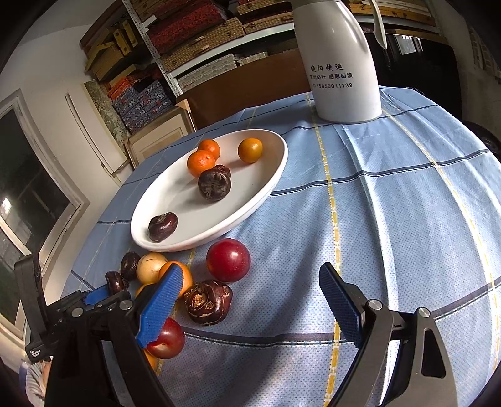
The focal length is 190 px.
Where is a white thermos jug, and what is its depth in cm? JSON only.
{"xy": [338, 61], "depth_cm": 21.3}
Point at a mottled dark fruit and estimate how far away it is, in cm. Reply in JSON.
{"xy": [162, 226], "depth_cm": 22.5}
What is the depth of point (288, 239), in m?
0.180
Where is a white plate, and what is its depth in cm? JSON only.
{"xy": [202, 221], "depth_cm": 24.0}
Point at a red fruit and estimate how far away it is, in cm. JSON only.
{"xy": [228, 259], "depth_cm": 15.3}
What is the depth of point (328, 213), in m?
0.180
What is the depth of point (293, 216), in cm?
19.7
